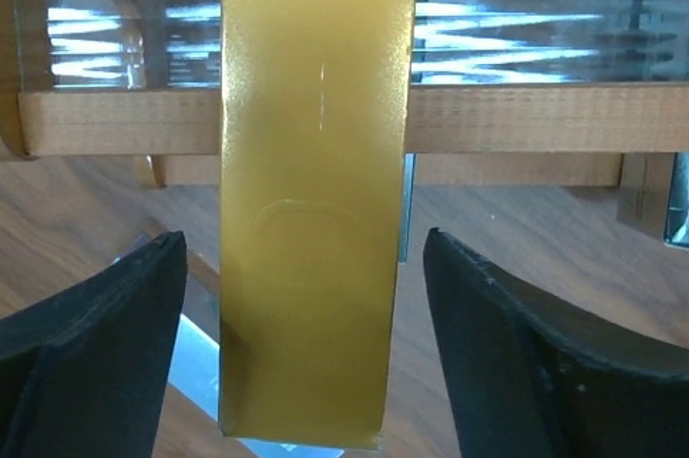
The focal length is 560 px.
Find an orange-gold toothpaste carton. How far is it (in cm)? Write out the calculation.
Position in the image: (319, 150)
Edges: (221, 145), (403, 150)
Span in the image = sqrt((403 - 221)^2 + (150 - 145)^2) = 182 px
True span ≈ 3.8 cm
Distance from the camera = focal length * true span / span in the image = 560 * 3.8 / 182 = 11.7 cm
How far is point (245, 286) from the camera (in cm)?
12.4
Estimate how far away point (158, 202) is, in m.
0.34
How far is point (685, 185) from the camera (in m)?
0.25
